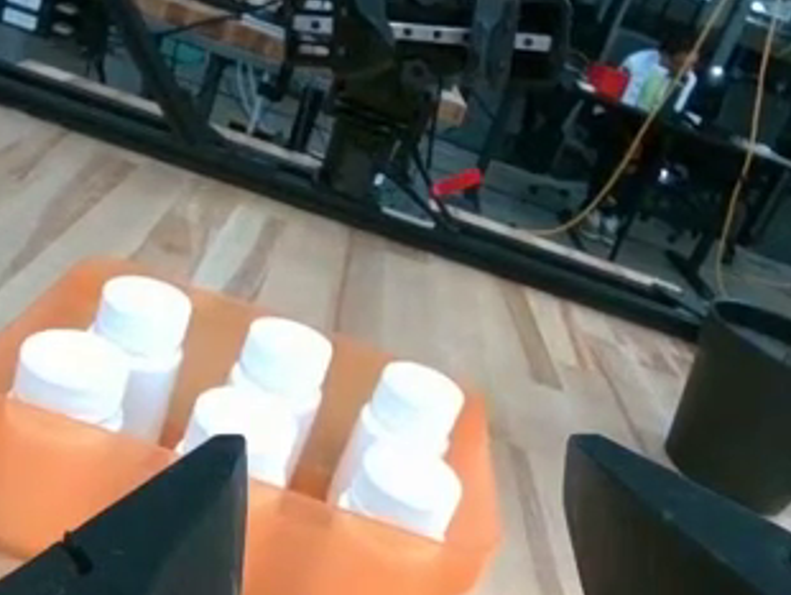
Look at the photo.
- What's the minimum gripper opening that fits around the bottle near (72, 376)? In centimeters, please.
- About 3.4 cm.
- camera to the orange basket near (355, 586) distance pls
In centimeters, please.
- About 27.2 cm.
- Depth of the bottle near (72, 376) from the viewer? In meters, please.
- About 0.260 m.
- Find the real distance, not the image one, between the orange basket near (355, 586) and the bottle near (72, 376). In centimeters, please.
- About 11.3 cm.
